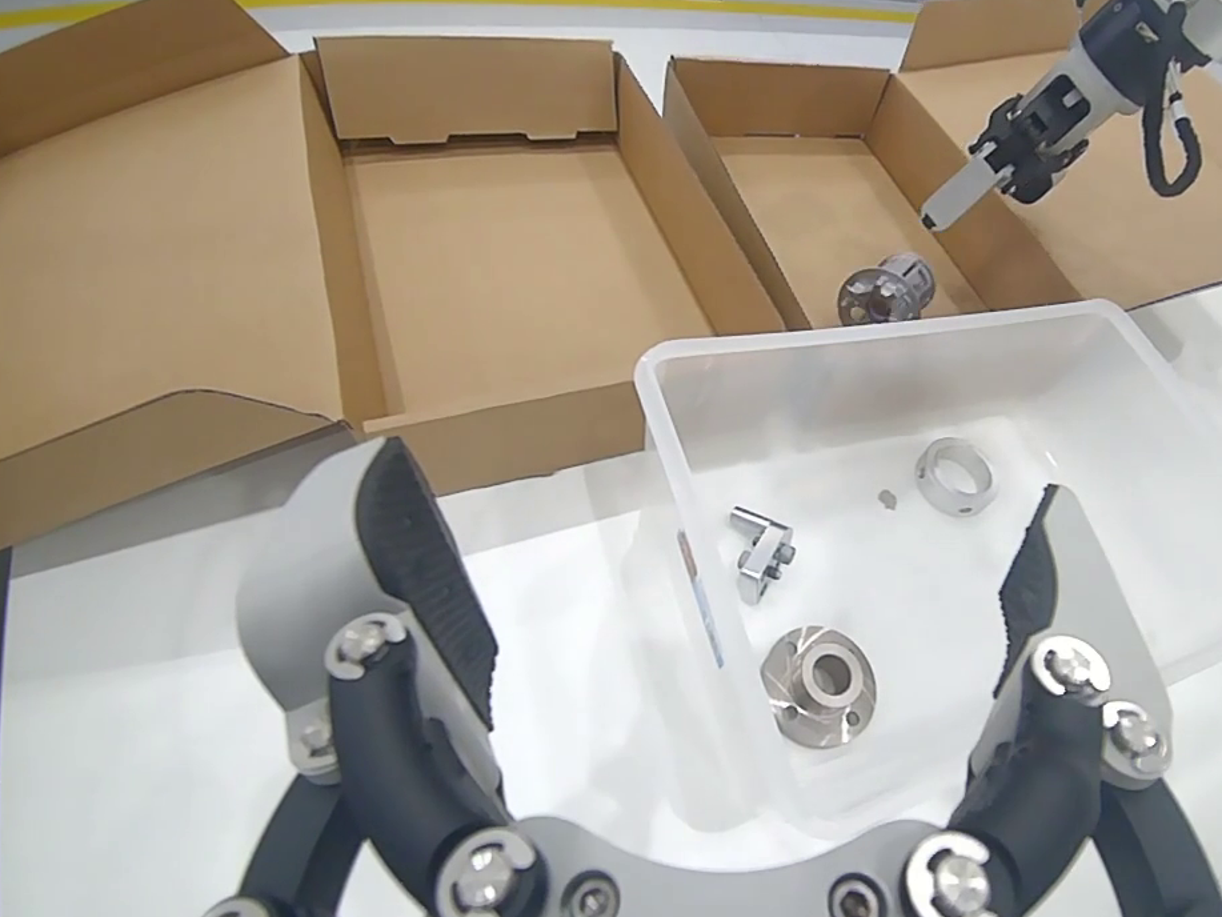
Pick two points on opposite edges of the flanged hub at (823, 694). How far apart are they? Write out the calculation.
Physical size ≈ 5.7 cm
Edges: (799, 627), (842, 745)
Size in pixels = √((842 - 799)² + (745 - 627)²) = 126 px
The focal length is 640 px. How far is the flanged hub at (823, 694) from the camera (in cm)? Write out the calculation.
Depth = focal length × physical size / size in pixels = 640 × 5.7 / 126 = 29.0 cm
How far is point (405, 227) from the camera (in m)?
0.425
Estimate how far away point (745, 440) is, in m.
0.370
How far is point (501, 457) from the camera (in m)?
0.324
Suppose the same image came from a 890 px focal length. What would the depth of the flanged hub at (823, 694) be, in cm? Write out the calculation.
Depth = focal length × physical size / size in pixels = 890 × 5.7 / 126 = 40.3 cm
